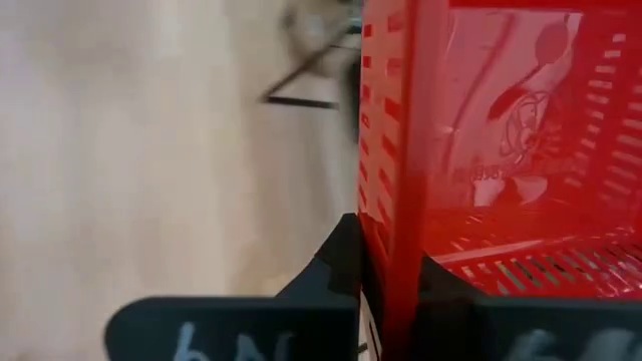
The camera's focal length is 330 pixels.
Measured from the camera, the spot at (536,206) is 19.2 centimetres away.
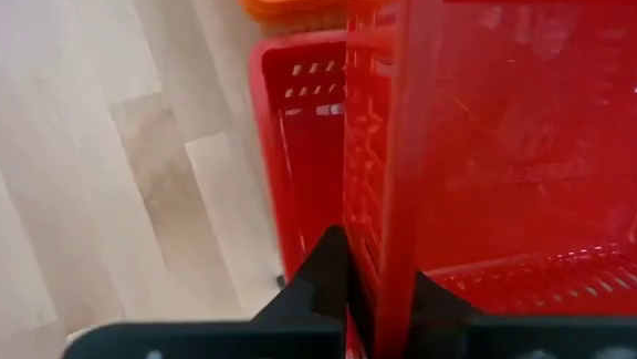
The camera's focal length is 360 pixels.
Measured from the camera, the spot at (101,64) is 28.4 centimetres away.
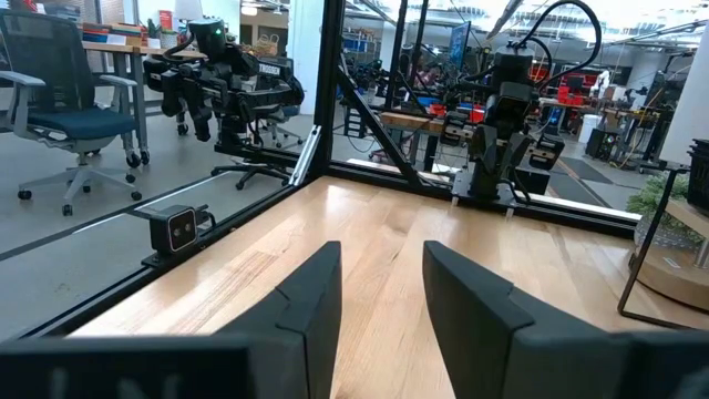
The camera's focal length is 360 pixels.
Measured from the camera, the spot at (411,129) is 199.6 centimetres away.
